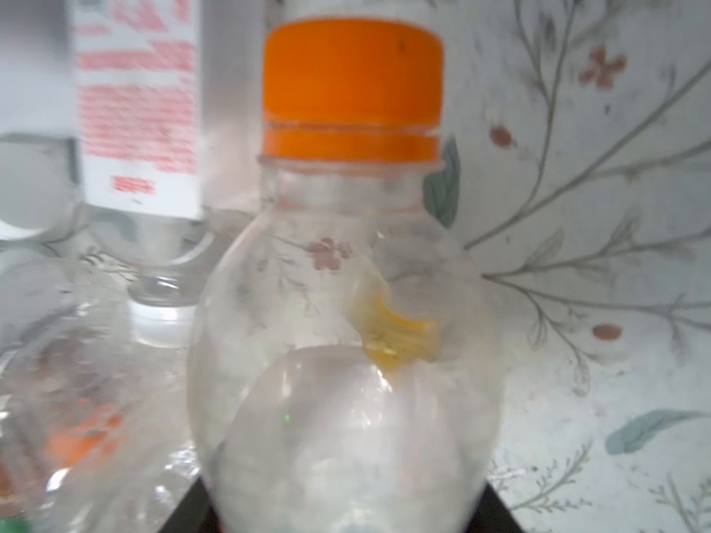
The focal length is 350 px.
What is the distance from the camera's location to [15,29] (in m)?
0.105

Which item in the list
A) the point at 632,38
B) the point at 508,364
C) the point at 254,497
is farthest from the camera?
the point at 508,364

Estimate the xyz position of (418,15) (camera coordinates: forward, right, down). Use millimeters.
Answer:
(122, 22, -84)

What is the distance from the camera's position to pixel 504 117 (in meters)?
0.120

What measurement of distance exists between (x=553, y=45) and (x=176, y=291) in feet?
0.500

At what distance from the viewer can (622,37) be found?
10.6 centimetres

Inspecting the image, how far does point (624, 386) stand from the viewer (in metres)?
0.125

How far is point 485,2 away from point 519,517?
17.8 cm

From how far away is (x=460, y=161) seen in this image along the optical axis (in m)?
0.127

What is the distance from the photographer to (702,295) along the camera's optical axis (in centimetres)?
11.3

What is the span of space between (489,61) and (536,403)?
0.115 meters

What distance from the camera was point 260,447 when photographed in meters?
0.067

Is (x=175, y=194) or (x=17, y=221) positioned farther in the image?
(x=17, y=221)

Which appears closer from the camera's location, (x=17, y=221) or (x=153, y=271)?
(x=153, y=271)

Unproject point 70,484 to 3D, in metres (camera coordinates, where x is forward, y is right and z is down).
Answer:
(0.107, -0.085, 0.061)

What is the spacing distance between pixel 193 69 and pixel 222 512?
0.110 metres

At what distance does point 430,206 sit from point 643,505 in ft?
0.399

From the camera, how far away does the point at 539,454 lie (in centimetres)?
13.9

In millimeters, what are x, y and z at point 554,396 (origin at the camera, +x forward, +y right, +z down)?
(133, 71, 43)

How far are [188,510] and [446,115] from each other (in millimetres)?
127

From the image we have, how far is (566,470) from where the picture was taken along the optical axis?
0.448 feet

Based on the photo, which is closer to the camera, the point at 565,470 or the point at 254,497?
the point at 254,497

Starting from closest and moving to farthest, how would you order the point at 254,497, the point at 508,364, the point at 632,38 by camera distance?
the point at 254,497 → the point at 632,38 → the point at 508,364
